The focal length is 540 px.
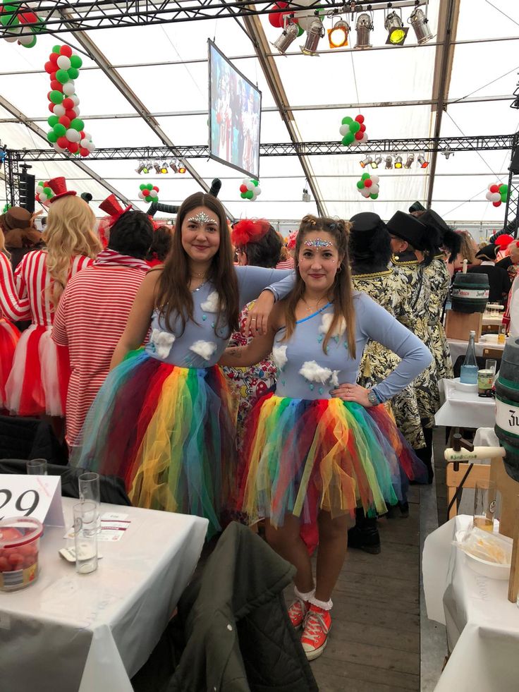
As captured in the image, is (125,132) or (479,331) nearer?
(479,331)

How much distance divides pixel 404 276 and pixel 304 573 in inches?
73.1

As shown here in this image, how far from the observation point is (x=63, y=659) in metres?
1.14

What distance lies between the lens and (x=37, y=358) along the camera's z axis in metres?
3.17

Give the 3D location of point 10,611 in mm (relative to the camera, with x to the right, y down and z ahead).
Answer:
(-532, 568, 1163)

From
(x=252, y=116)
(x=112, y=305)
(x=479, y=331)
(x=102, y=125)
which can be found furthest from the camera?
(x=102, y=125)

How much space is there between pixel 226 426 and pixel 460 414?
164 cm

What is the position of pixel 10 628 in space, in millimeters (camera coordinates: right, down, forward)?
(-536, 606, 1168)

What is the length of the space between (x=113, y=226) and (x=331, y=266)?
125 cm

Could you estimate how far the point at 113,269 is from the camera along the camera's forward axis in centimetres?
263

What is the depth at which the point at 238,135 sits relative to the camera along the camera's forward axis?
745 centimetres

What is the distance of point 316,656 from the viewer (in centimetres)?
206

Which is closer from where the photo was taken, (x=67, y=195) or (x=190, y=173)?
(x=67, y=195)

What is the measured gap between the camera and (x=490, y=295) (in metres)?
6.93

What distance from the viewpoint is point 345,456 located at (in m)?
1.89

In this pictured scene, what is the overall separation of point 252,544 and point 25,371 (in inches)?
92.8

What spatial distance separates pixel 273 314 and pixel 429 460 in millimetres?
2358

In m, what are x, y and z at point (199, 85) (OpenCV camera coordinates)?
(-1.25, -5.41, 11.26)

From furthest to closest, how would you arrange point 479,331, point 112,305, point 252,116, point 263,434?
point 252,116, point 479,331, point 112,305, point 263,434

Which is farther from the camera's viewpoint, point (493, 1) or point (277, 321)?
point (493, 1)

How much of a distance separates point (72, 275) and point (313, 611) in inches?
80.9

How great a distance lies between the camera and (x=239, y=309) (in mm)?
2295

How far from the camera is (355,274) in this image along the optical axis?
2.98m
